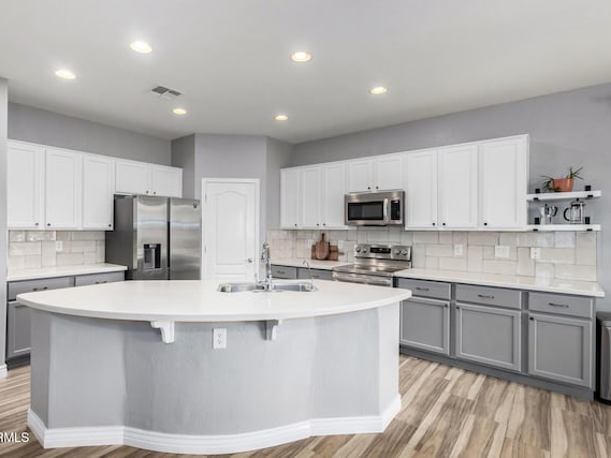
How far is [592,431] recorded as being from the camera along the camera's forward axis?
2.51 metres

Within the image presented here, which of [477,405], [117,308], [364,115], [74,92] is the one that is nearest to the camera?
[117,308]

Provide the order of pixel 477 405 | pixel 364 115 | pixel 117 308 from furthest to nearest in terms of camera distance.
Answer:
pixel 364 115 → pixel 477 405 → pixel 117 308

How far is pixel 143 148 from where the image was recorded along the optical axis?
16.5 feet

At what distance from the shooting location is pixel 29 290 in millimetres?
3385

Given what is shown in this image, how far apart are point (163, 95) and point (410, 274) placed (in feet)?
10.2

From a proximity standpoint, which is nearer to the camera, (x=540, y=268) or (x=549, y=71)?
(x=549, y=71)

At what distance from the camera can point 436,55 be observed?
9.18 feet

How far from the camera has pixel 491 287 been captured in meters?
3.37

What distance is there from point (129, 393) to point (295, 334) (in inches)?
42.8

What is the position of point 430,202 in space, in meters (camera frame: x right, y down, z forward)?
(1.38, -0.30, 4.08)

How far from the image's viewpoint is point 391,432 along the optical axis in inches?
95.7

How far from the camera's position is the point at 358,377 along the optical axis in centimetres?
244

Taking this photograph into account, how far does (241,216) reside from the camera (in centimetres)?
508

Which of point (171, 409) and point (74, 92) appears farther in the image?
point (74, 92)

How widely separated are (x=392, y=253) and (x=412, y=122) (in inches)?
64.4

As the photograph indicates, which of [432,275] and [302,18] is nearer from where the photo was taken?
[302,18]

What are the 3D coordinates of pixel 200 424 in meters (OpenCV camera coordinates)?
(-0.64, 1.18, 2.18)

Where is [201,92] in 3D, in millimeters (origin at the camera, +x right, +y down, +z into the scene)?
(-1018, -1330, 3530)

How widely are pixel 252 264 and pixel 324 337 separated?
2787mm

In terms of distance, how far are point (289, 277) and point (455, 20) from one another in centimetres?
342

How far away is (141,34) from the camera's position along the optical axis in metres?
2.47

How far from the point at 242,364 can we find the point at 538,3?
109 inches
